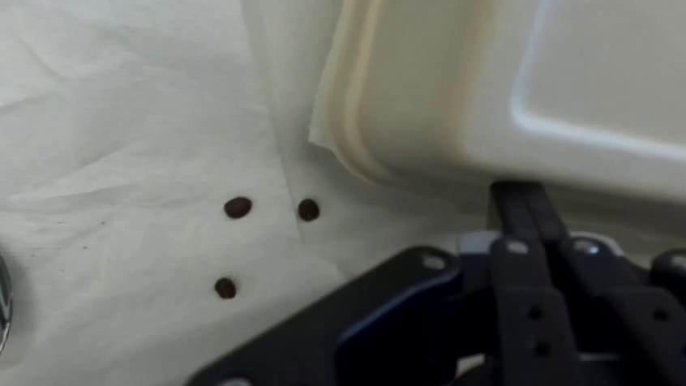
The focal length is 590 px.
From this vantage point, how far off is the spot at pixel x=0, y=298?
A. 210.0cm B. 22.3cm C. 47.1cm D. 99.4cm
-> B.
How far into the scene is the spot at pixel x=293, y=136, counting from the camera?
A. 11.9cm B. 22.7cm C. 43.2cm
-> B.
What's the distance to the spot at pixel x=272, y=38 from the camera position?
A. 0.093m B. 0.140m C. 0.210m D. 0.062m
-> C.
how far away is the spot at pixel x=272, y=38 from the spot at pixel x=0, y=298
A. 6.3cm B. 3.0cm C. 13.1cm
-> C.
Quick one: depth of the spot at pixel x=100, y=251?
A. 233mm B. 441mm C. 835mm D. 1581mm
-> A.
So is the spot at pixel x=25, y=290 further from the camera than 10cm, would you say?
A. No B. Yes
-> B.
